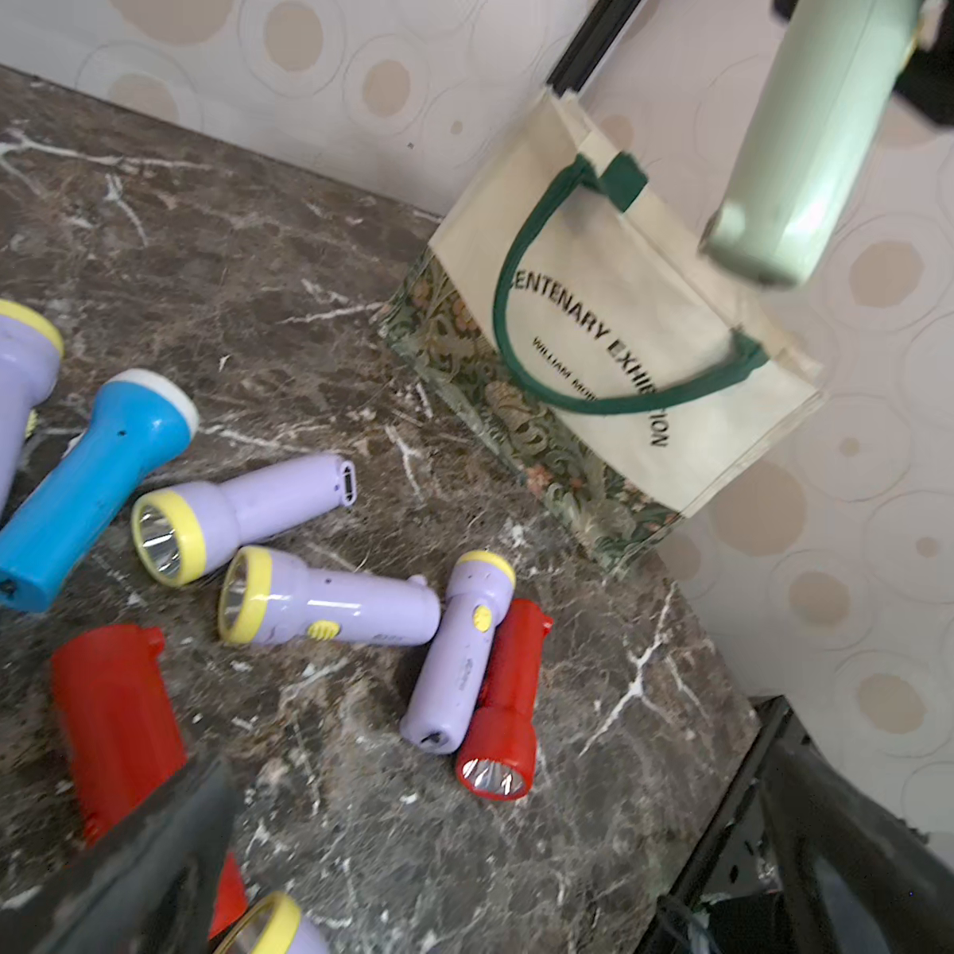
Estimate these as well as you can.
The lilac flashlight at (480, 591): how far in front of the fingers, along the direction the hand points? No need to be exact.
Answer: 22 cm
In this wrist-cam shot, is the lilac flashlight at (480, 591) on the left or the right side of the fingers?
Answer: Left
How far are the fingers' ends from the blue flashlight at (141, 428)? No need to be exact.
Answer: 26 cm
Estimate the distance from the camera to the red flashlight at (496, 760). No need to be exact.
Answer: 29 cm
